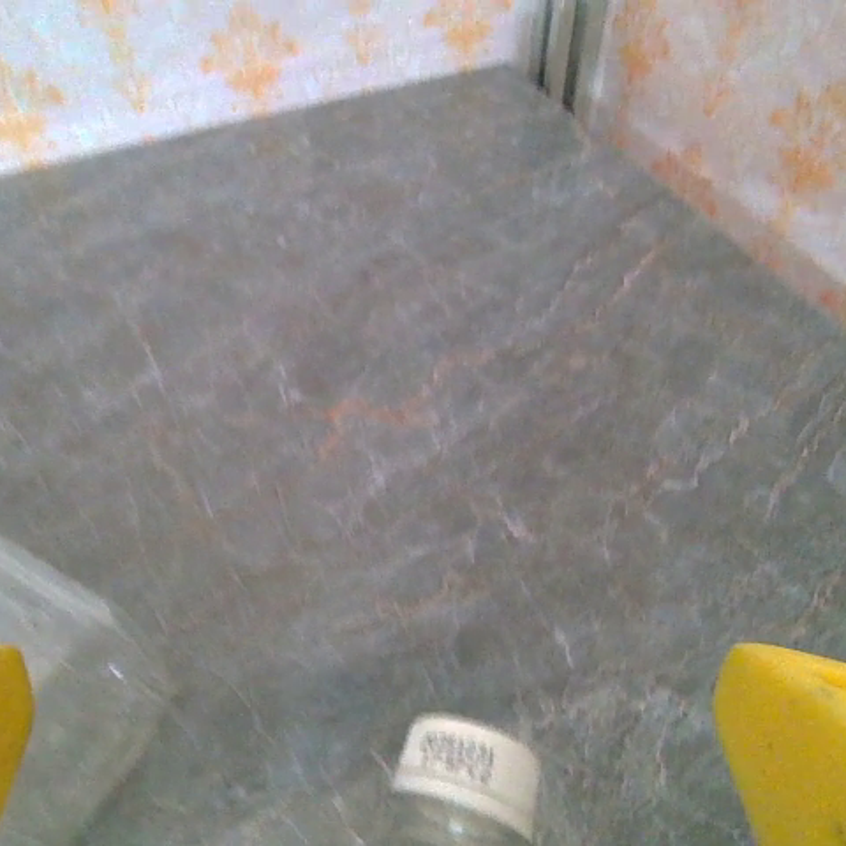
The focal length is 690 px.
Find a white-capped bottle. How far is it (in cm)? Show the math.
Position in the image: (466, 772)
Edge pixels: (392, 779), (538, 779)
Size in pixels = 538 - 392 = 146 px
True size ≈ 3.0 cm
Distance from the camera = focal length * true size / size in pixels = 690 * 3.0 / 146 = 14.2 cm
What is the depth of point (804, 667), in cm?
8.2
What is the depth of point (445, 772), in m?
0.14
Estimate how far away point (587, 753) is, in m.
0.18
